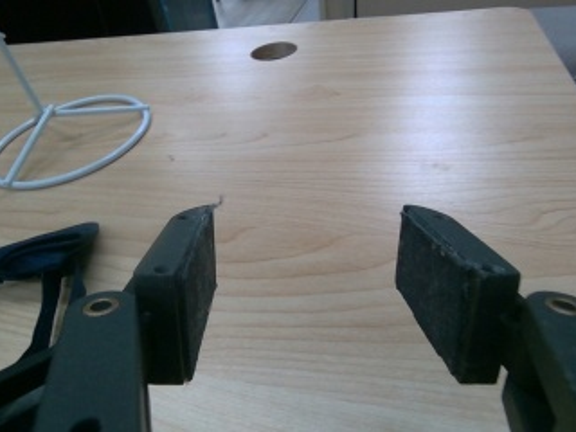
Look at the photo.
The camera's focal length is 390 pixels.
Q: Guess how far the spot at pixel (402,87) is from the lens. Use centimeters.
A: Roughly 31.4 centimeters from the viewpoint.
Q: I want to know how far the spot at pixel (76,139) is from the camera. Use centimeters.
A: 32.4 centimeters or so.
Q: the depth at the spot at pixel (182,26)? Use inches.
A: Estimated at 64.0 inches.
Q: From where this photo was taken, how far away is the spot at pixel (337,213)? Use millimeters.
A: 220 millimeters from the camera.
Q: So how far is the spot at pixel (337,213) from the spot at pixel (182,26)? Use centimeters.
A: 168.2 centimeters or so.
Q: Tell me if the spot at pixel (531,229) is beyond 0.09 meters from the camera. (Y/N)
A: Y.
